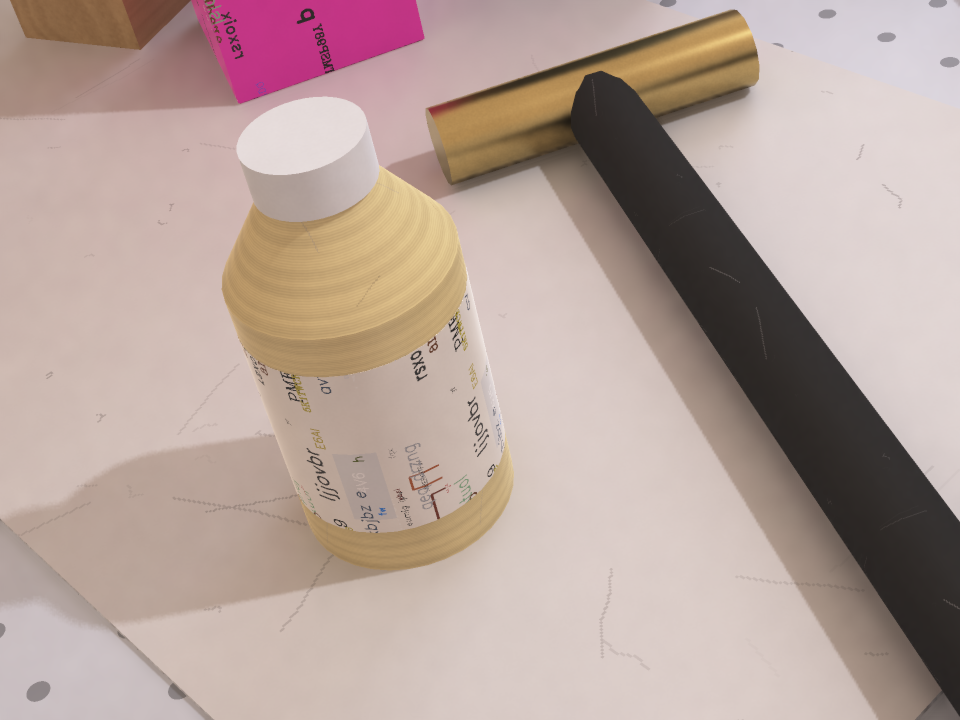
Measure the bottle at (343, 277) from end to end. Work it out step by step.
Physical size ≈ 12.5 cm
Opposite edges: (299, 99), (416, 567)
Size in pixels = sqrt((416 - 299)^2 + (567 - 99)^2) = 482 px
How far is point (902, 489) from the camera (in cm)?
36.7
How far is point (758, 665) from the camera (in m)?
0.369
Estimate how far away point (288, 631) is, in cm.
40.2
